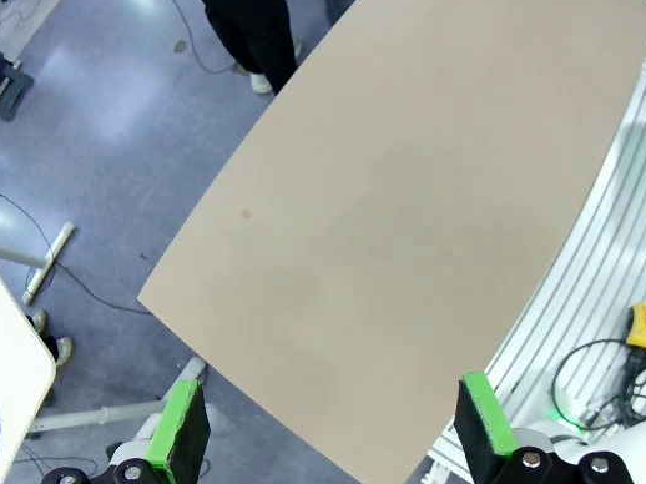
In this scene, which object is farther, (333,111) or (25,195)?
(25,195)

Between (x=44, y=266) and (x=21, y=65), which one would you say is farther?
(x=21, y=65)

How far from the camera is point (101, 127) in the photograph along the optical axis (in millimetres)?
2156

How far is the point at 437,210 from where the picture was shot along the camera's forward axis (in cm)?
74.8

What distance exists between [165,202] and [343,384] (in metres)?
1.48

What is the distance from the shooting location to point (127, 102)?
214.8 centimetres

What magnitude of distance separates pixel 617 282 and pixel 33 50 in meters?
3.50

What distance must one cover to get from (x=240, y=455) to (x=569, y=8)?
177.9 centimetres

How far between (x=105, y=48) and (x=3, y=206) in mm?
1120

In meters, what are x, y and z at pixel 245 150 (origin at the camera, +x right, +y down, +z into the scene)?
(-0.151, -0.178, 0.860)

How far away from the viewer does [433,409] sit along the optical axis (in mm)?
670

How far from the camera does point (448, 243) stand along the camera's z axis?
73.0 cm

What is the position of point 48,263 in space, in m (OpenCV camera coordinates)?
(-1.361, 0.094, 1.962)

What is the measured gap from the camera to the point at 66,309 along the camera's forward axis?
6.378 feet

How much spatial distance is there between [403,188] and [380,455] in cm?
44.9

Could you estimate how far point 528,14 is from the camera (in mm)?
803

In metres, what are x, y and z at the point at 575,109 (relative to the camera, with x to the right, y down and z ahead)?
(0.469, -0.253, 0.734)

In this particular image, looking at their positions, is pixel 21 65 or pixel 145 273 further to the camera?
pixel 21 65

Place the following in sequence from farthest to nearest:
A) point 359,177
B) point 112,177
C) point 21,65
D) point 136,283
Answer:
point 21,65
point 112,177
point 136,283
point 359,177

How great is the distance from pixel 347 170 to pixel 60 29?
2.87 meters

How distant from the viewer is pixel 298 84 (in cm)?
87.2

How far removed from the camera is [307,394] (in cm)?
72.3

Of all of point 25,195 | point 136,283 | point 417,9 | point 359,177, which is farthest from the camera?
point 25,195
